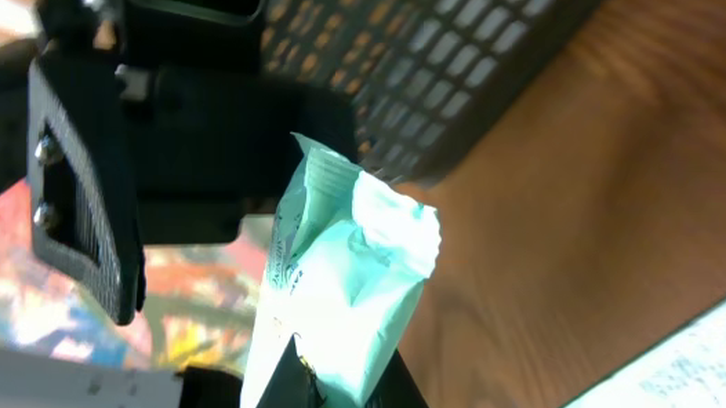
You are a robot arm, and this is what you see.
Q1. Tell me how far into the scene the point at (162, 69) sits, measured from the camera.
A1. The point at (162, 69) sits about 0.139 metres away.

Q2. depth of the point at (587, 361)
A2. 0.272 metres or so.

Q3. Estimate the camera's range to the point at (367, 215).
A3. Roughly 0.078 metres from the viewpoint.

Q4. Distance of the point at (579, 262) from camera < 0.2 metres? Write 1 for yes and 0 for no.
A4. 0

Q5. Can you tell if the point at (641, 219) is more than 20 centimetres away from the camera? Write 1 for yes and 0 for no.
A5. 1

